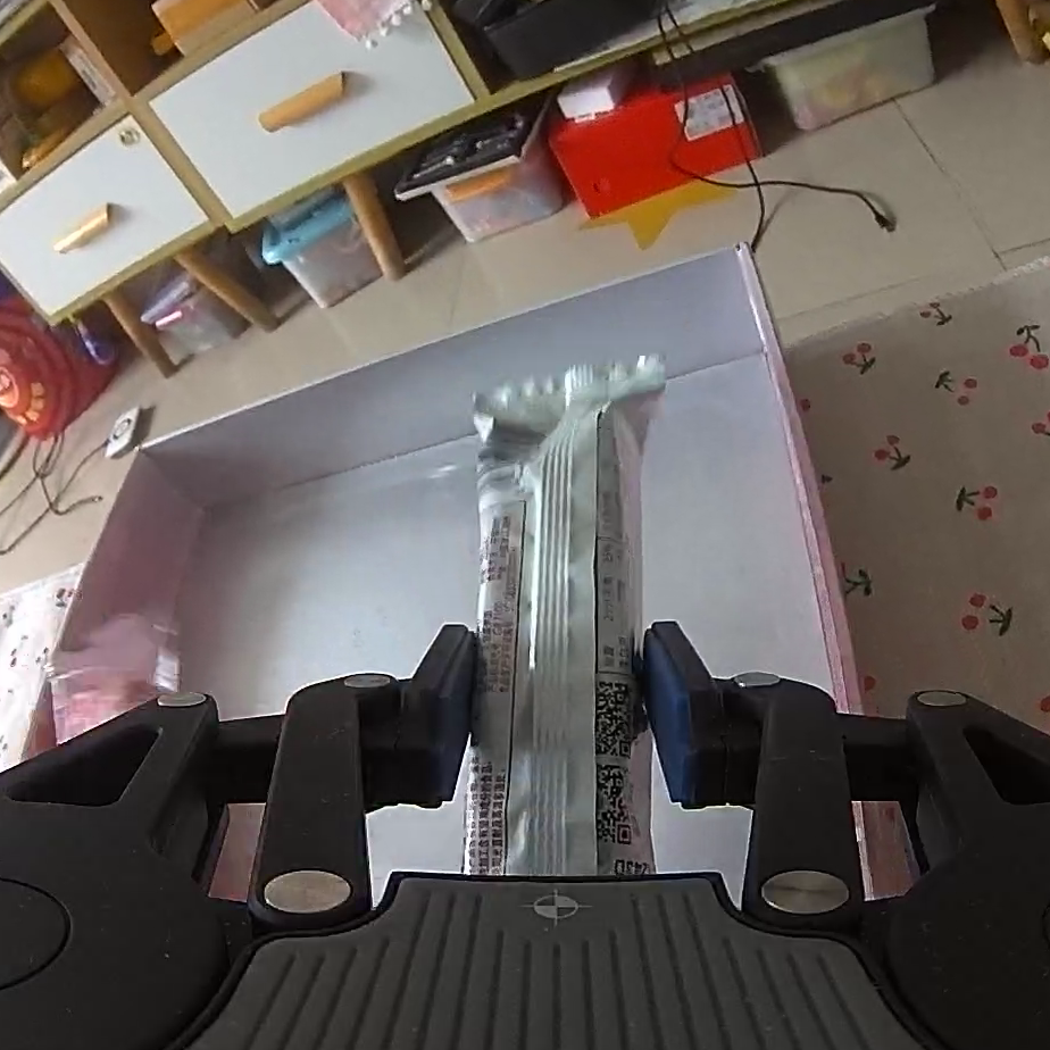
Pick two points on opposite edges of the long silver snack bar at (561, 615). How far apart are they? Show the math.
True span: about 2.4 cm
Endpoints: (478, 613), (643, 617)
Apparent span = sqrt((643 - 478)^2 + (617 - 613)^2) = 165 px
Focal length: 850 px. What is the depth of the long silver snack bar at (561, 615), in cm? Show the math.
Depth = focal length * true span / apparent span = 850 * 2.4 / 165 = 12.4 cm
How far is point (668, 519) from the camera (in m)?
0.24
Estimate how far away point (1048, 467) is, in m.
0.20
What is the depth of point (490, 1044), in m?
0.04
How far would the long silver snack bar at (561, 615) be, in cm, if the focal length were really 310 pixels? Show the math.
Depth = focal length * true span / apparent span = 310 * 2.4 / 165 = 4.5 cm
